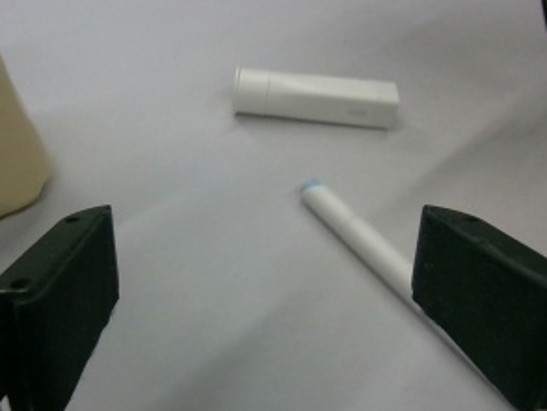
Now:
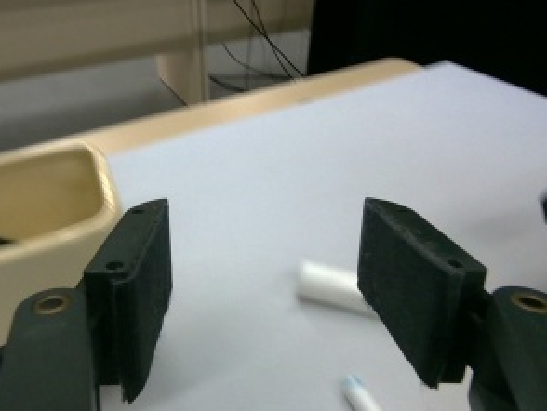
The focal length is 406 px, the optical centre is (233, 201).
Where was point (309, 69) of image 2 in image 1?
out of view
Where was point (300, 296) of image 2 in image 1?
[240, 115]
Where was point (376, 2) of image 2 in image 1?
out of view
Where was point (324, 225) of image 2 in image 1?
[258, 44]
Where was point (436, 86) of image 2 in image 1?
out of view
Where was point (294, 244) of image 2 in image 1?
[226, 66]
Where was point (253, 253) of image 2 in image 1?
[178, 80]
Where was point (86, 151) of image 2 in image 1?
out of view
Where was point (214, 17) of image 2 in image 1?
out of view
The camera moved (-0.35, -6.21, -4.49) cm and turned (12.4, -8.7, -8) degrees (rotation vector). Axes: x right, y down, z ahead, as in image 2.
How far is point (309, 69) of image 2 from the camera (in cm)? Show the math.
Match in image 1: out of view, so can't triangulate
Estimated depth ≈ 157.2 cm
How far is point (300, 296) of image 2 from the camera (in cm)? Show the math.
Match in image 1: (240, 115)
Lens distortion: small
Without the rotation = (240, 115) rotated by (-12.4, 8.7, 8) degrees = (307, 209)
Disparity in y = 209 − 296 = -87 px
Pixels from centre = 209 − 201 = 8 px
Depth = (focal length × move down − pixels from centre × move ahead) ÷ disparity = (406 × (-6.21) − 8 × (-4.49)) ÷ (-87) = (-2521.26 − (-35.92)) ÷ (-87) = -2485.34 ÷ (-87) = 28.6 cm
